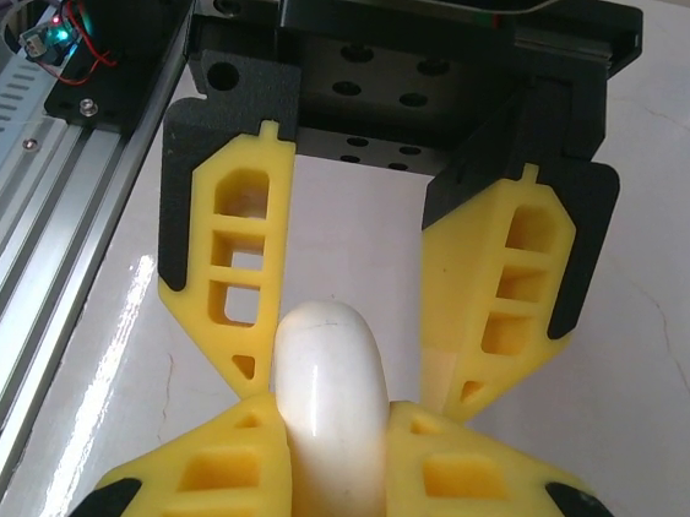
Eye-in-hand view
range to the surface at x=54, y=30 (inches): 15.3
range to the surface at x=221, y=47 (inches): 4.0
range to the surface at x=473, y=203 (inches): 4.5
